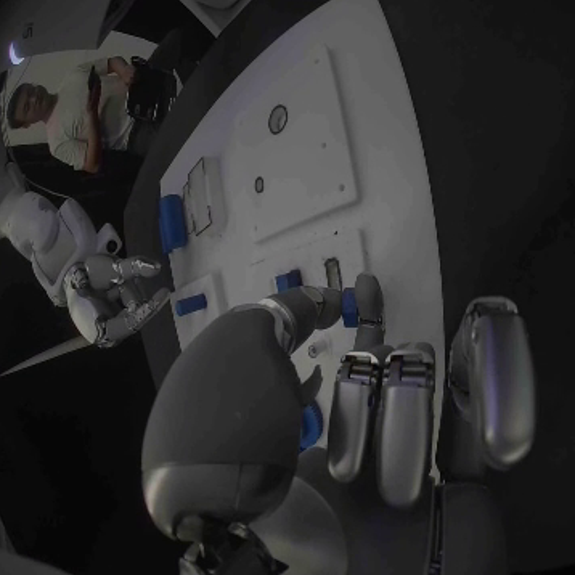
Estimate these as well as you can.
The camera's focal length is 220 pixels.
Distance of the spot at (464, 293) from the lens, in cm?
It's 12.4 centimetres away.
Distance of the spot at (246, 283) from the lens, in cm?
About 24.2 centimetres from the camera.
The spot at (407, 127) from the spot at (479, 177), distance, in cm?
Estimated: 6.0 centimetres.
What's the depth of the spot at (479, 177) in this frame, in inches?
It's about 4.3 inches away.
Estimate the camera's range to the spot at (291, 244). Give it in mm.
I'd say 206 millimetres.
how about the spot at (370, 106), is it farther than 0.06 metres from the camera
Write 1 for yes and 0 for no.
1
